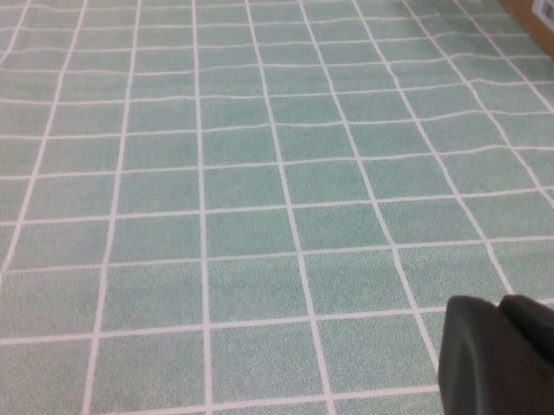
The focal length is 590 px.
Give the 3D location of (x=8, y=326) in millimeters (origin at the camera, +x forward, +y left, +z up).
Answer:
(258, 118, -52)

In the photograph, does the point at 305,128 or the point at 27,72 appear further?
the point at 27,72

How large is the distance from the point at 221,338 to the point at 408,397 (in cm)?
8.1

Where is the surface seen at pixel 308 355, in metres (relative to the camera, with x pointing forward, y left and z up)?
(0.249, -0.013, -0.063)

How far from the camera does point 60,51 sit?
0.453 m

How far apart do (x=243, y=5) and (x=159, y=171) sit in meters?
0.255

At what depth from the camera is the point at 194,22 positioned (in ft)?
1.653

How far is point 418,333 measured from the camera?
25.8 centimetres

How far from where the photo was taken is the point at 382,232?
1.008ft

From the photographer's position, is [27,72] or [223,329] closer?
[223,329]

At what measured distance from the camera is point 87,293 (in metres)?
0.273

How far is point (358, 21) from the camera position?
0.511 meters

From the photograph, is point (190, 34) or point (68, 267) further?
point (190, 34)

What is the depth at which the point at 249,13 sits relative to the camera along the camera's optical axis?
524mm

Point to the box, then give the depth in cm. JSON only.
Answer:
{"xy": [547, 15], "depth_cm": 46.0}

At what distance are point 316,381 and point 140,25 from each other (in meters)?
0.363

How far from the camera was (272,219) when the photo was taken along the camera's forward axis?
314mm

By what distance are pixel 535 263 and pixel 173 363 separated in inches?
7.09
